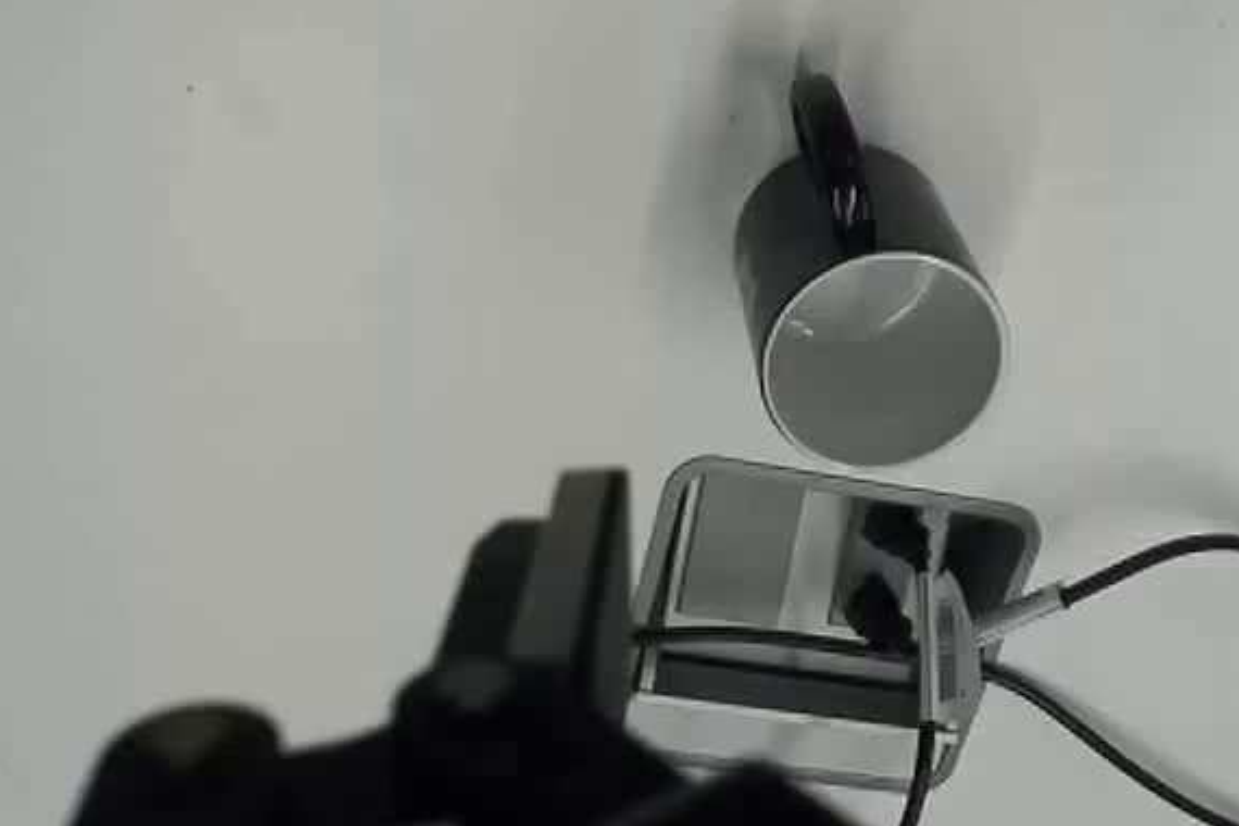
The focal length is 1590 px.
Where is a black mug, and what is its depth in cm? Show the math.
Pixel: (872, 311)
Opposite edges: (785, 161), (930, 451)
Size in the image = √((930 − 785)² + (451 − 161)²) = 324 px
True size ≈ 11.5 cm
Depth = focal length × true size / size in the image = 1590 × 11.5 / 324 = 56.4 cm
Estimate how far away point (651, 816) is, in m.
0.10
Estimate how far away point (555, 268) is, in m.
0.59
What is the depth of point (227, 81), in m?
0.55
